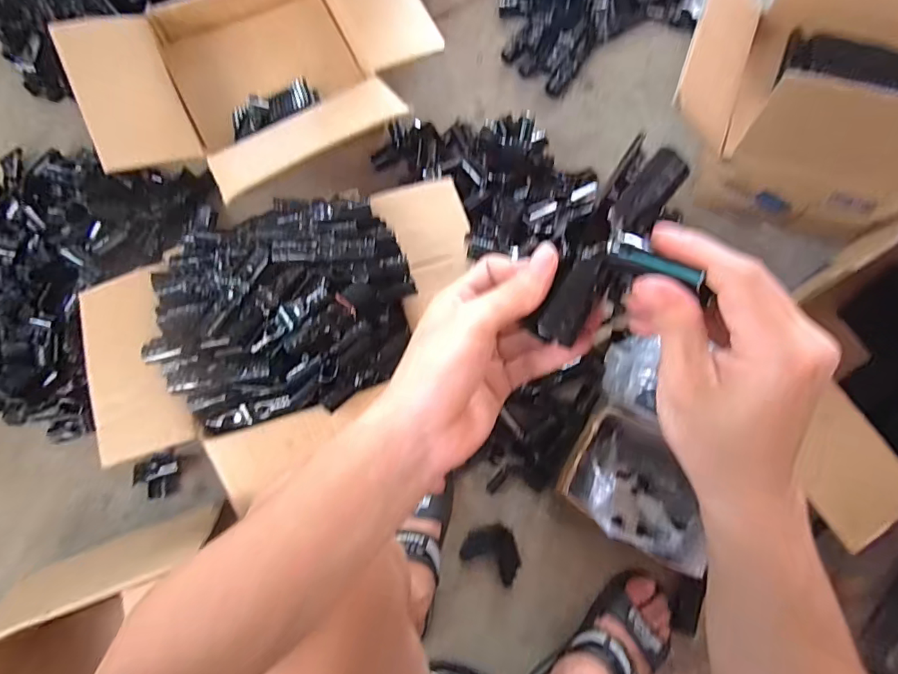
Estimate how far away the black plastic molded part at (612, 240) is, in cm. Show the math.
Opposite edges: (673, 148), (541, 340)
Real size ≈ 12.9 cm
Size in the image = √((673 − 541)² + (340 − 148)²) = 233 px
Focal length ≈ 490 px
Distance from the camera = focal length × real size ÷ size in the image = 490 × 12.9 ÷ 233 = 27.1 cm
